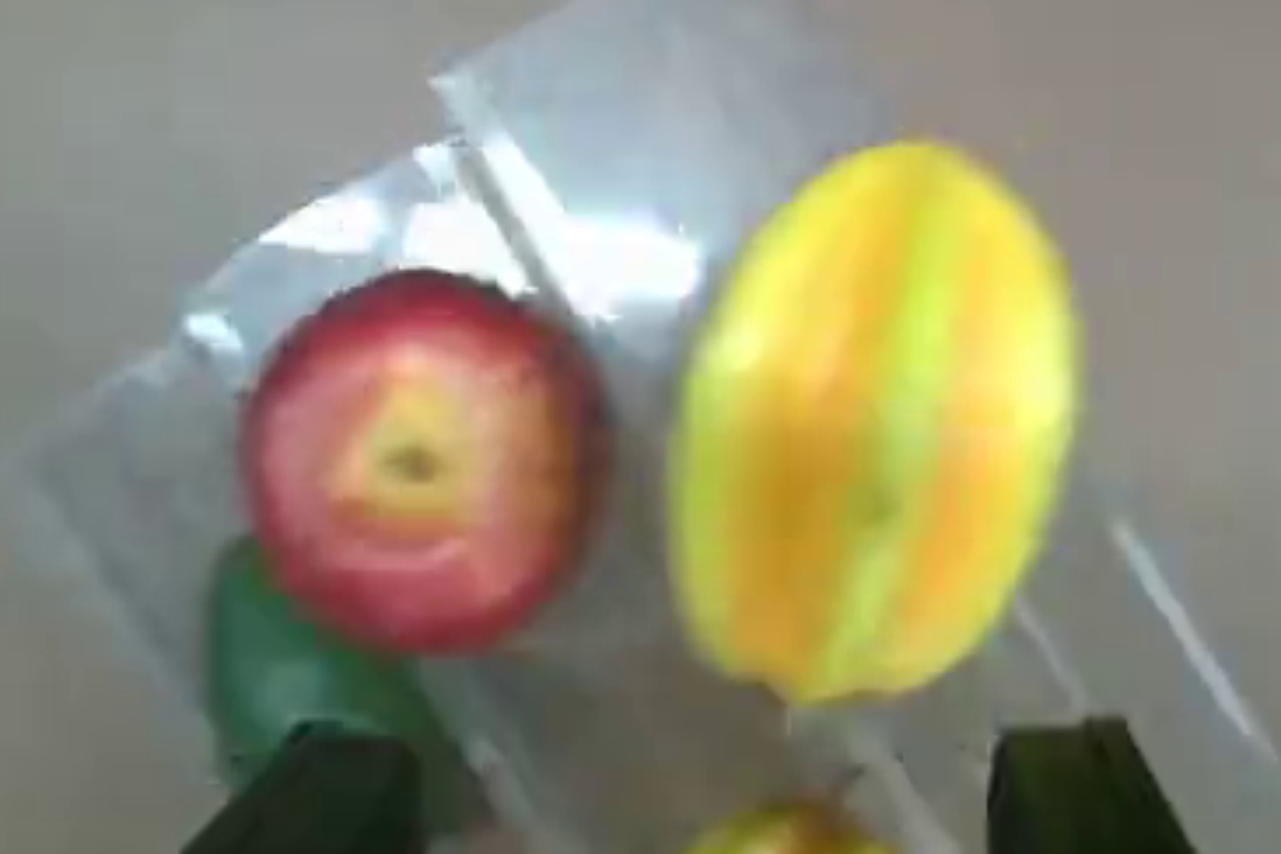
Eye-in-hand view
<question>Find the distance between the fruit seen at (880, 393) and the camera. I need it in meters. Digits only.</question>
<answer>0.222</answer>
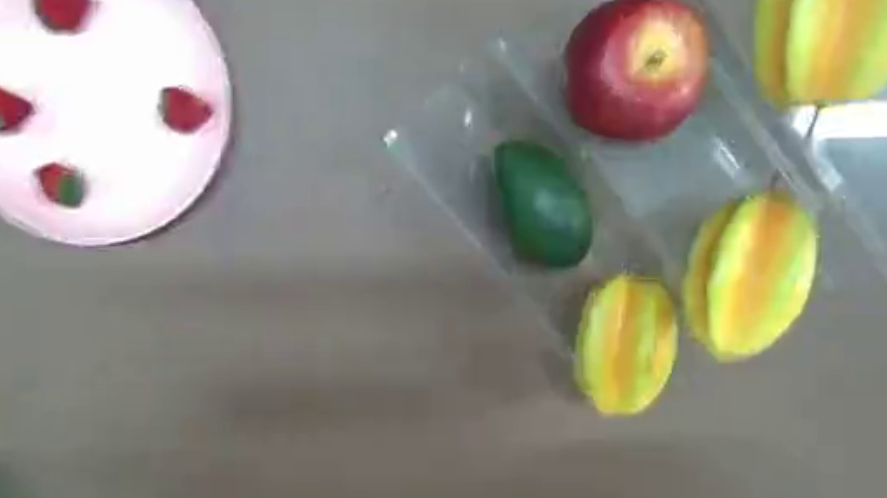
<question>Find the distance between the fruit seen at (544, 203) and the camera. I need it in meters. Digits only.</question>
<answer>0.445</answer>
